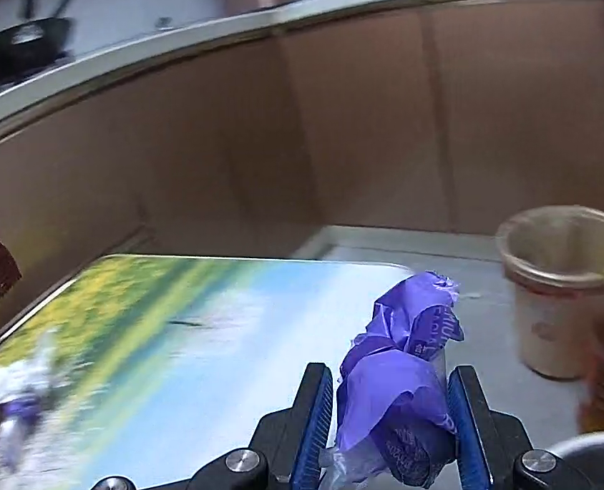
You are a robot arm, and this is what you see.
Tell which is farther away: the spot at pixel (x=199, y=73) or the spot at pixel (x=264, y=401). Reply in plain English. The spot at pixel (x=199, y=73), it's more distant.
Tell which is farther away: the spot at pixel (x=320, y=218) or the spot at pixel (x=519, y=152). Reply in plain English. The spot at pixel (x=320, y=218), it's more distant.
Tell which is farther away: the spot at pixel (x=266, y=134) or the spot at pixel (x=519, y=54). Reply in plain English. The spot at pixel (x=266, y=134), it's more distant.
